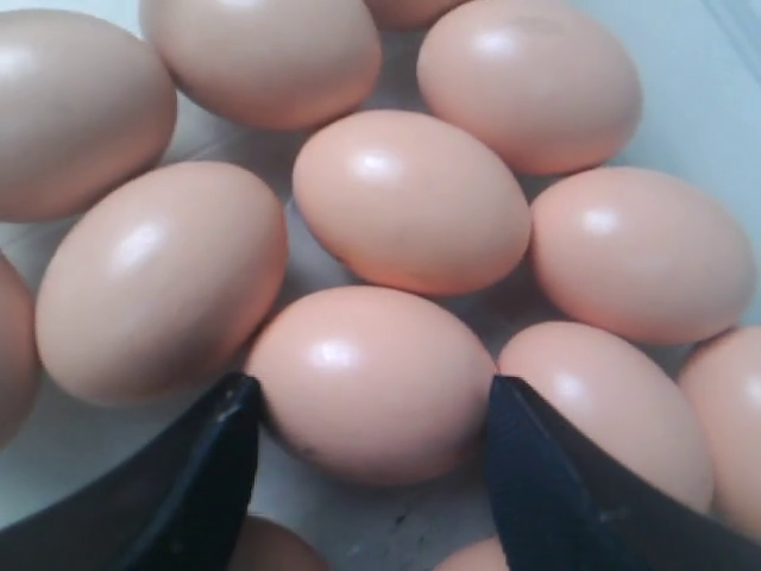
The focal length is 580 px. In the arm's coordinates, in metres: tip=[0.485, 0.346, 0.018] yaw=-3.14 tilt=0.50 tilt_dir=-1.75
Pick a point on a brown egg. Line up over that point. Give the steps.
Brown egg: at (164, 278)
Going straight down, the gripper lands at: (376, 415)
Error right in the picture ≈ -0.040 m
Error up in the picture ≈ 0.025 m
Picture right, in the arm's axes = (cos(yaw), sin(yaw)) = (cos(-3.14), sin(-3.14)) = (-1.000, -0.002)
Picture up, in the arm's axes = (-sin(yaw), cos(yaw)) = (0.002, -1.000)
Move = error right × picture right + error up × picture up = -0.040 × (-1.000, -0.002) + 0.025 × (0.002, -1.000) = (0.040, -0.025) m
Goal = tip + move = (0.485, 0.346) + (0.040, -0.025) = (0.525, 0.321) m
Length of the move = √(0.040² + (-0.025)²) = 0.047 m
Lined up already (within 0.02 m)? 0.047 ≥ 0.02, so no
